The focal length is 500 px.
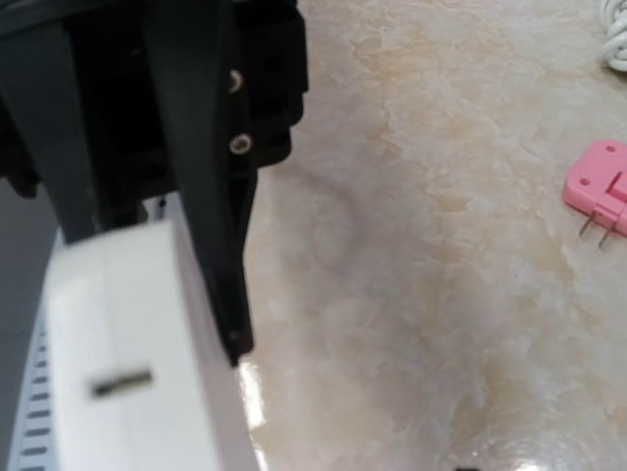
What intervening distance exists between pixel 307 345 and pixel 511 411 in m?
0.105

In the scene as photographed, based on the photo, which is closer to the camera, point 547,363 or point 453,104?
point 547,363

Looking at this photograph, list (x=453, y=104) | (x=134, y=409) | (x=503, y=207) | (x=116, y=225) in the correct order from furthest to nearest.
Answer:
(x=453, y=104)
(x=503, y=207)
(x=116, y=225)
(x=134, y=409)

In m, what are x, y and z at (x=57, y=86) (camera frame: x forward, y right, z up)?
(0.095, -0.052, 0.031)

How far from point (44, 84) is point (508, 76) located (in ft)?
1.153

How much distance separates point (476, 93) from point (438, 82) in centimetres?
3.2

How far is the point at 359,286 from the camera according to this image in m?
0.271

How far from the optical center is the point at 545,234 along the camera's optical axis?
0.873ft

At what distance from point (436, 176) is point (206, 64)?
0.770 ft

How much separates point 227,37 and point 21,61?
4.6 centimetres

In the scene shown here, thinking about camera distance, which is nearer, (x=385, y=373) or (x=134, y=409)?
(x=134, y=409)

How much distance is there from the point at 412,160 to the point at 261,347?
15.7 cm

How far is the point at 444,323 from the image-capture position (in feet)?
0.808

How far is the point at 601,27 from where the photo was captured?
38.3 centimetres

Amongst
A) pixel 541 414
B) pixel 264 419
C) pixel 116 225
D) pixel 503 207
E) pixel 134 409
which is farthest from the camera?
pixel 503 207

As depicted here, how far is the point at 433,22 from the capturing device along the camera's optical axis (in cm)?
43.1

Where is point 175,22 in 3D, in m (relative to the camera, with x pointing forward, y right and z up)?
(0.102, -0.029, 0.046)

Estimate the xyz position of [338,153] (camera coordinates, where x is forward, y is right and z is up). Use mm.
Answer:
(341, 20, 57)

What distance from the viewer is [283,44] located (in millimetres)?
139

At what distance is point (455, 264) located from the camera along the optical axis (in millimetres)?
266

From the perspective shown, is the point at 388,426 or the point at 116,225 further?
the point at 388,426

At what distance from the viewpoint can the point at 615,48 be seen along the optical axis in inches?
12.39

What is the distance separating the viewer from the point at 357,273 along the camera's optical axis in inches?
10.87
